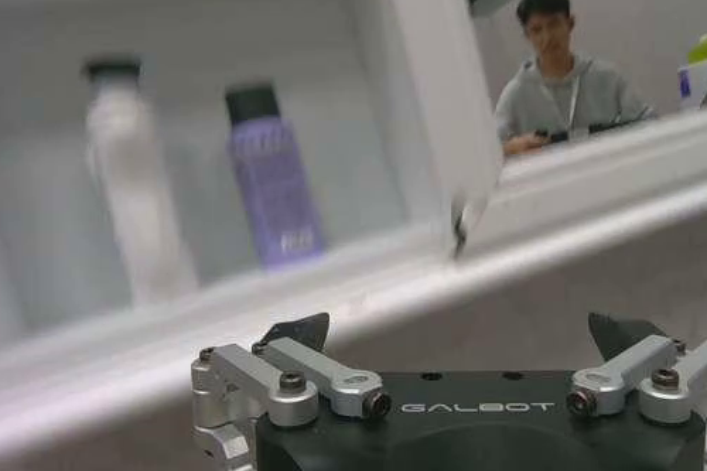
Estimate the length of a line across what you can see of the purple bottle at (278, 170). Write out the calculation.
True span ~ 4.5 cm
Endpoints: (237, 182), (302, 164)
Span in pixels = sqrt((302 - 237)**2 + (182 - 164)**2) = 67 px
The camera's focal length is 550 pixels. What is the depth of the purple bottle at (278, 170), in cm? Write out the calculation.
Depth = focal length * true span / span in pixels = 550 * 4.5 / 67 = 36.9 cm
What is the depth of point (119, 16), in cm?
37.8
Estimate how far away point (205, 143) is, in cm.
39.8
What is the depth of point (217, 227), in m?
0.389
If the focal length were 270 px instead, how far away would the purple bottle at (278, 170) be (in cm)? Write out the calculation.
Depth = focal length * true span / span in pixels = 270 * 4.5 / 67 = 18.1 cm
